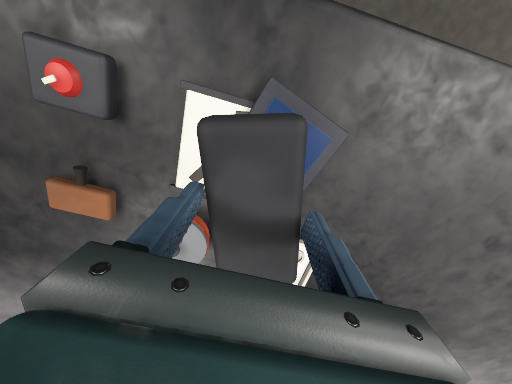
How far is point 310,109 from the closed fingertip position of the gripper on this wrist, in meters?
0.214

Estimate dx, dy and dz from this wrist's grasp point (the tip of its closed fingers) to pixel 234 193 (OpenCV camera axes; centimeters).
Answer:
(-1.4, -1.2, -1.6)

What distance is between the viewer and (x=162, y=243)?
83mm

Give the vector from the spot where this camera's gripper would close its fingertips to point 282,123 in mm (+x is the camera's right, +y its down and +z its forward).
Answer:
(17, -53, -34)

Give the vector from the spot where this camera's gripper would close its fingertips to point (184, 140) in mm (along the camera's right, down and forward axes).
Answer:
(-116, -97, 177)

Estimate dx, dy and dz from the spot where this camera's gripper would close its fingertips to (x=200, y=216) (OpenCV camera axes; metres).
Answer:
(-0.109, 0.036, 0.247)

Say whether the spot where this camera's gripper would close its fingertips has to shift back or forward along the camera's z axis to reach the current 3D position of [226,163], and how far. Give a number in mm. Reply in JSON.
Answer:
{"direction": "back", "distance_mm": 24}

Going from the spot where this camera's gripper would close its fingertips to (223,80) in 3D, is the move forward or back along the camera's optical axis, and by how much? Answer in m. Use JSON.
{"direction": "forward", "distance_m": 0.149}

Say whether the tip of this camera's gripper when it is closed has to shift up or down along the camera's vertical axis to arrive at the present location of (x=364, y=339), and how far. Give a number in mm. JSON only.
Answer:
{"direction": "down", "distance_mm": 27}

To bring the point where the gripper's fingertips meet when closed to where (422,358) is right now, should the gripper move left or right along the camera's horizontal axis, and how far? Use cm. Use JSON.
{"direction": "right", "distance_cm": 4.6}

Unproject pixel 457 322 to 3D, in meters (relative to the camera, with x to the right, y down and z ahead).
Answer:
(0.520, 0.337, 0.520)

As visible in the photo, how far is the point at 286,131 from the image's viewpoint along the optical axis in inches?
4.69

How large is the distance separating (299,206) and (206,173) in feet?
0.222

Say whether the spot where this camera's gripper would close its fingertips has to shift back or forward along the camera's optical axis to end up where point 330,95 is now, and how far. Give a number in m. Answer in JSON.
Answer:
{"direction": "forward", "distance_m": 0.156}

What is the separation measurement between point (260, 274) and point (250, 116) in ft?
0.402

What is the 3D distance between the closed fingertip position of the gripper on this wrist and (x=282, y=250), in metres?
0.039

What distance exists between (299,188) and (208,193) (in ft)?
0.203

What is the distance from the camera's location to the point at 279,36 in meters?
0.279

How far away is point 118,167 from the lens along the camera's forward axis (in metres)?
0.360

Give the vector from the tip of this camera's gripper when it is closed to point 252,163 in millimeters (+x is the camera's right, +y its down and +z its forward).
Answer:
(-1, -31, -24)
